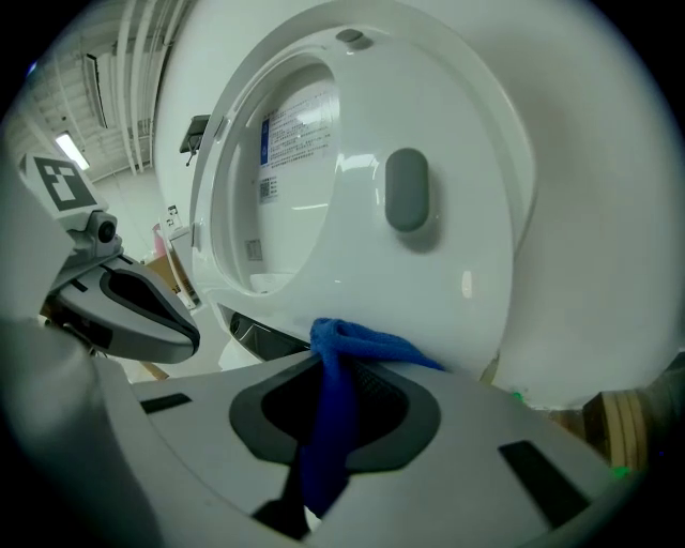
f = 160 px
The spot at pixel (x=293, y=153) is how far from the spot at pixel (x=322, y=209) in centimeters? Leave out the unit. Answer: 9.4
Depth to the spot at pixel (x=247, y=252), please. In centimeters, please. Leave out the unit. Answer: 28.4
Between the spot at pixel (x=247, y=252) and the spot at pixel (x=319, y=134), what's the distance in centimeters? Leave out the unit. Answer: 23.4
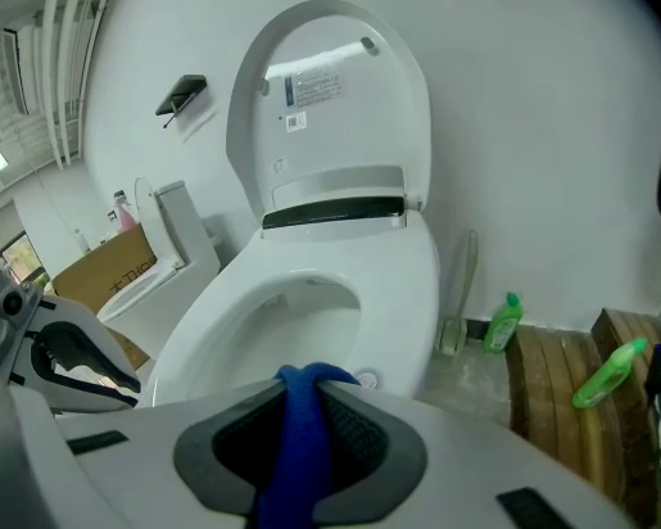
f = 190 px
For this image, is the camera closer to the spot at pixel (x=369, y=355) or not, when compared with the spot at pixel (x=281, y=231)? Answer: Yes.
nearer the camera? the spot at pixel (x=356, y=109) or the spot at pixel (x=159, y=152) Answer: spot at pixel (x=356, y=109)
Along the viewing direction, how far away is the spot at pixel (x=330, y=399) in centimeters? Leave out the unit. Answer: 6.3
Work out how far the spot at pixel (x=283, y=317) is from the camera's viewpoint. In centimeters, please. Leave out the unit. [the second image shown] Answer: 45.1
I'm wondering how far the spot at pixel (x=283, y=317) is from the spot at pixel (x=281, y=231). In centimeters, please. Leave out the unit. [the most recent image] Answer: 20.6
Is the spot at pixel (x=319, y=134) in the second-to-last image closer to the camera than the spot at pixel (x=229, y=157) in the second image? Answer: Yes.
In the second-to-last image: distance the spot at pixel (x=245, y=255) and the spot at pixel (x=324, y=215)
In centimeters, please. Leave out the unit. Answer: 19.9
